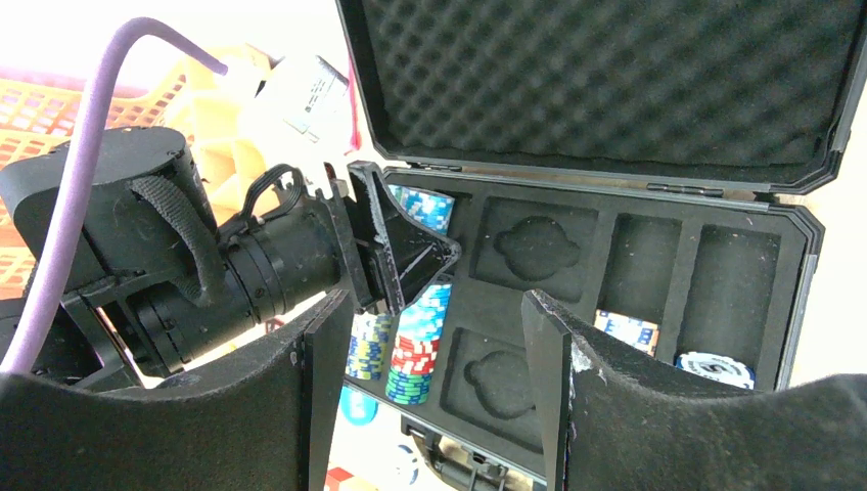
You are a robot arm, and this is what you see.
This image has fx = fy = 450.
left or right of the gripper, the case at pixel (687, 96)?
I'd say right.
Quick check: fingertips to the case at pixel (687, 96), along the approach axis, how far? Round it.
16 centimetres more.
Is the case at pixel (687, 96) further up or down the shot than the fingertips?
In the shot, the case at pixel (687, 96) appears further up.
